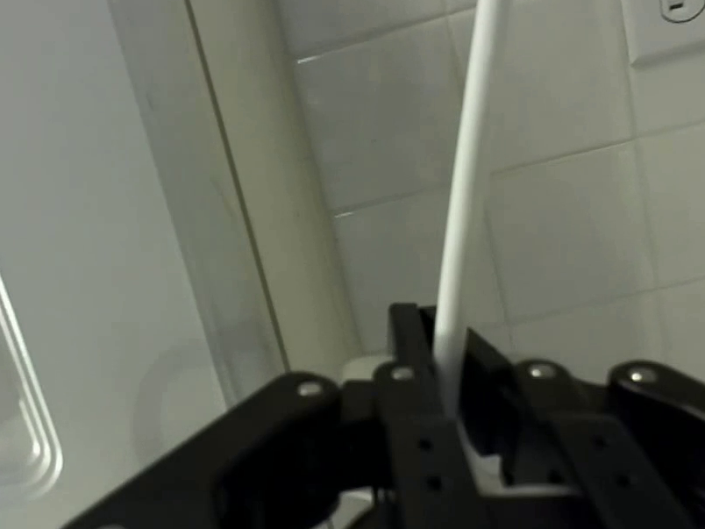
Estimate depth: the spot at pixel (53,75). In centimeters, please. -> The camera is 14.5 cm from the spot at pixel (53,75).
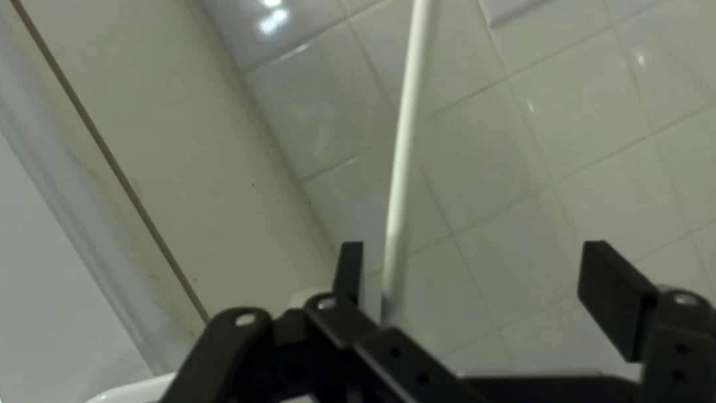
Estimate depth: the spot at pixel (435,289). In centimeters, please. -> The camera is 47.2 cm from the spot at pixel (435,289).
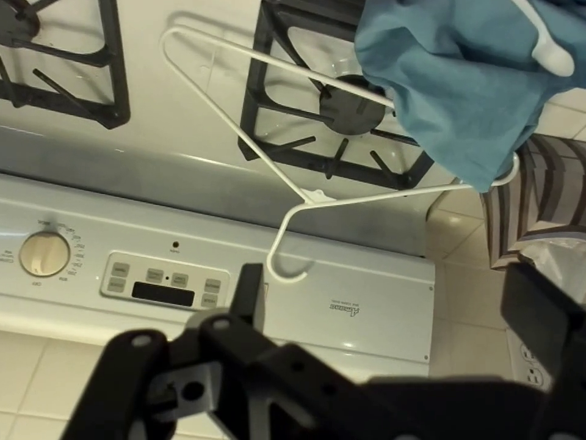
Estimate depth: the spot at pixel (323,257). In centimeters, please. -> The camera is 60.3 cm from the spot at pixel (323,257).
